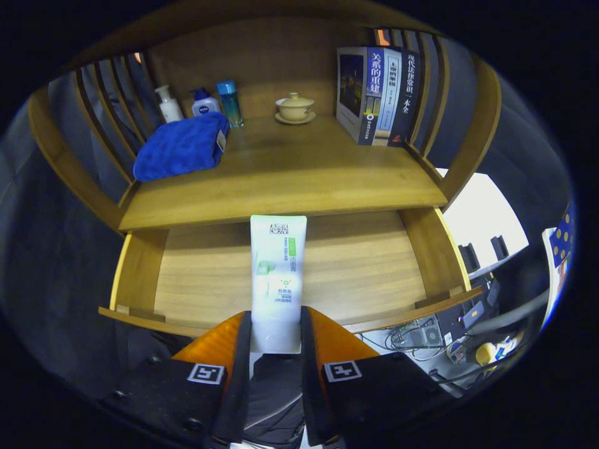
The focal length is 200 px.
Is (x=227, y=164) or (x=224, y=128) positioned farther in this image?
(x=224, y=128)

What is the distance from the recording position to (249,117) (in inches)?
18.29

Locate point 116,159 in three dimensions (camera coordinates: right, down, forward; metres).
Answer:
(-0.314, -0.139, 0.233)

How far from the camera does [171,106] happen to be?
340 millimetres

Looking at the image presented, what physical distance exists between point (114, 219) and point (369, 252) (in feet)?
1.528

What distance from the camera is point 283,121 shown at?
1.359 ft

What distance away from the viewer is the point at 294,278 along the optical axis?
0.436ft

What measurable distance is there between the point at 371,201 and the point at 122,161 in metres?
0.435

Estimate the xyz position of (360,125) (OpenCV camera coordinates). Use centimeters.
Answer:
(12.1, -21.7, 33.5)

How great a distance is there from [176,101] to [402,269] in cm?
66.7

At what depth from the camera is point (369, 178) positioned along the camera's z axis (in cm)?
31.1

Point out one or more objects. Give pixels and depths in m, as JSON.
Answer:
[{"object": "tube", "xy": [278, 275], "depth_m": 0.132}, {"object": "open drawer", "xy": [370, 267], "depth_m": 0.355}, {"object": "saucer", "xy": [296, 121], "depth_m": 0.412}, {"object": "desk", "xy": [308, 181], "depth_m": 0.307}]

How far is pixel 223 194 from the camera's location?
0.292 metres

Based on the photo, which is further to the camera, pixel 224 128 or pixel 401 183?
pixel 224 128

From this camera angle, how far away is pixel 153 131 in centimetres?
33.1

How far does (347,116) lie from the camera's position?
1.275 ft

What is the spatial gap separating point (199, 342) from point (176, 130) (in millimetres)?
433
